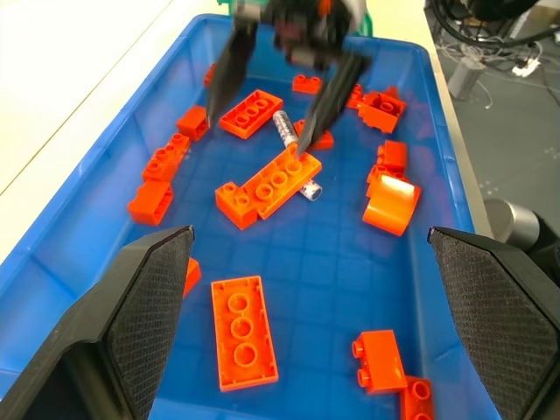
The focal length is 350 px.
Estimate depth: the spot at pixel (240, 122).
32cm
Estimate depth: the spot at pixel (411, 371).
19cm
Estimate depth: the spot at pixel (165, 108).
28cm
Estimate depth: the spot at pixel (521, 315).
6cm
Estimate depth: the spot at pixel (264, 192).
26cm
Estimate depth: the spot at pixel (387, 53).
34cm
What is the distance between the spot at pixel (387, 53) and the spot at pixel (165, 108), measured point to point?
22cm
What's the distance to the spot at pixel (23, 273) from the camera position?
16cm
